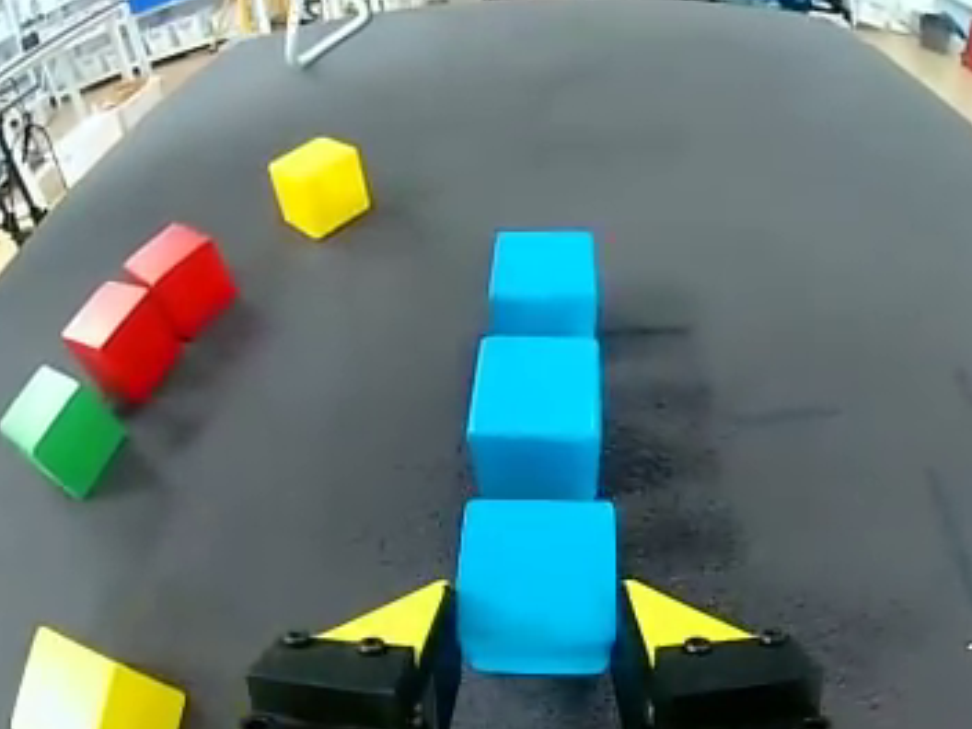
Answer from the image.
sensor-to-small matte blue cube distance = 104 mm
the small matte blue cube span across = 31 mm
